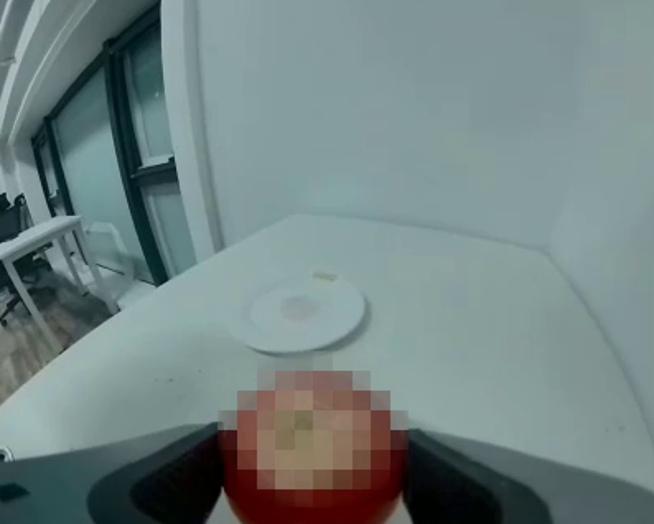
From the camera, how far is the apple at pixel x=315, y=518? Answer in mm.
Around 51 mm
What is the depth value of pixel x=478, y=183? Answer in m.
Around 0.477 m
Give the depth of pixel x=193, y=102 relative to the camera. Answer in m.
Around 0.638 m
